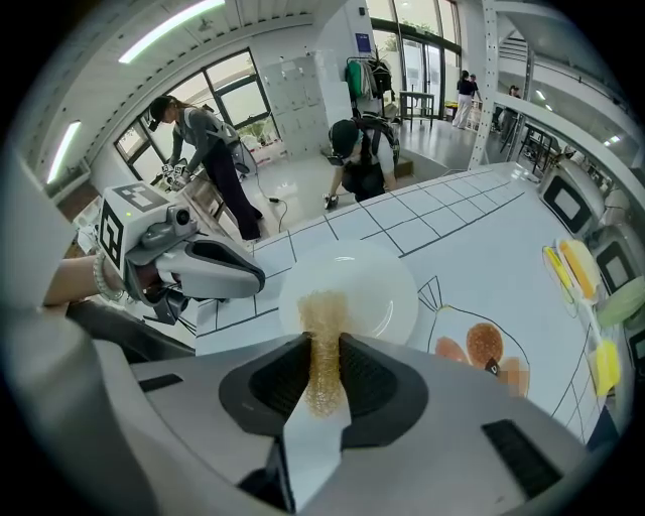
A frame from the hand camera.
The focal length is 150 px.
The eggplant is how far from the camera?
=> I'd need a view that shows the eggplant, and this one doesn't.
Distance of the spot at (x=382, y=330) from the lens?
=> Looks like 13.8 cm.
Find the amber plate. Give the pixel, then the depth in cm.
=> I can't find the amber plate in this picture.
How much distance separates the camera from the plate?
=> It's about 17.4 cm away.
